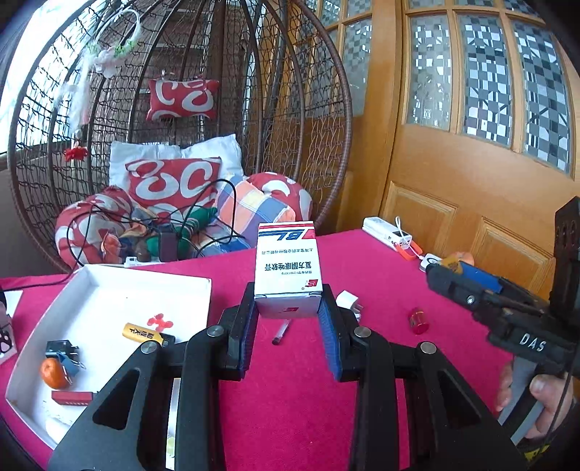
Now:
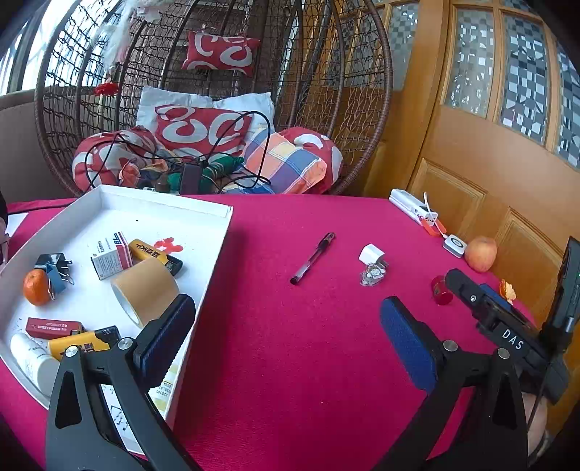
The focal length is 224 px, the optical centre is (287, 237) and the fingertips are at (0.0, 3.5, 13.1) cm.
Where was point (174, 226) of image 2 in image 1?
[161, 300]
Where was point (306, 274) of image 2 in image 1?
[286, 333]
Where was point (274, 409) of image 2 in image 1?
[271, 453]
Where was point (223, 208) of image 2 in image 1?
[202, 281]
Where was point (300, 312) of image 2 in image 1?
[283, 370]
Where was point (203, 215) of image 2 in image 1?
[185, 288]
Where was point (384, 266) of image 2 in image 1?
[358, 310]
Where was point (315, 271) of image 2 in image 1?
[294, 328]
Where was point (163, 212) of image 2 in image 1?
[150, 286]
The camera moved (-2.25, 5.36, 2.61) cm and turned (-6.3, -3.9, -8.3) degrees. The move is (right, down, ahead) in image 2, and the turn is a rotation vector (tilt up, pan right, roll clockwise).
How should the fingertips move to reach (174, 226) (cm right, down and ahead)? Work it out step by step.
In image 1: (161, 300)
Lens distortion: too large to triangulate
Estimated depth ≈ 29.4 cm
Right of the camera ≈ -16.3 cm
Down from the camera ≈ -1.5 cm
From the fingertips = (right, down, depth) − fingertips = (-16.3, -1.5, 29.4) − (0.0, 3.5, 13.1) = (-16.3, -5.0, 16.3) cm
Would the fingertips close on that exact spot? no
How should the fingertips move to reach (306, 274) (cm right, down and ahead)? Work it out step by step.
In image 1: (286, 333)
Lens distortion: too large to triangulate
Estimated depth ≈ 27.7 cm
Right of the camera = (x − centre x) × depth ÷ focal length = (306 − 287) × 27.7 ÷ 224 = 2.3 cm
Down from the camera = (y − centre y) × depth ÷ focal length = (274 − 237) × 27.7 ÷ 224 = 4.6 cm
From the fingertips = (right, down, depth) − fingertips = (2.3, 4.6, 27.7) − (0.0, 3.5, 13.1) = (2.3, 1.1, 14.6) cm
Would the fingertips close on that exact spot? no
